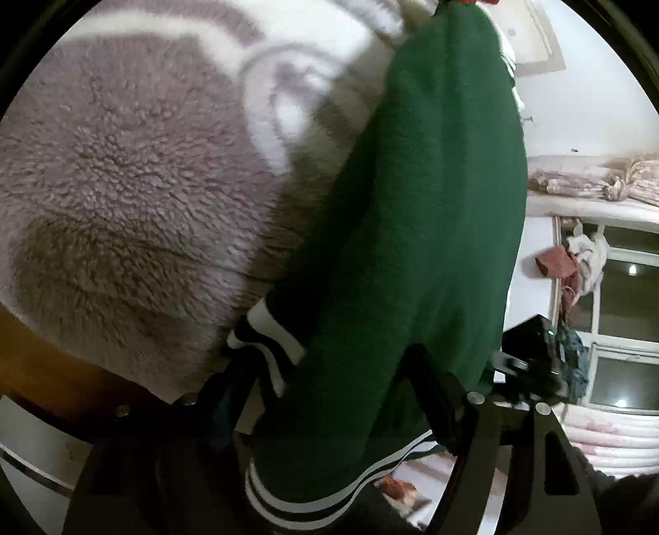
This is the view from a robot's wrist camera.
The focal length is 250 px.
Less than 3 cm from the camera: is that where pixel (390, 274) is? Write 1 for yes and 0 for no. 0
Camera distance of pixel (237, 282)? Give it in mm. 97 mm
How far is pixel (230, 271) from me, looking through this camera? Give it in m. 0.094 m
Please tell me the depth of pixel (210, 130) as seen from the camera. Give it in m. 0.073 m
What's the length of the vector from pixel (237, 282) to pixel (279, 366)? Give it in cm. 3.7 cm
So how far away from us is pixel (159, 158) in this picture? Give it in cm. 6.5 cm
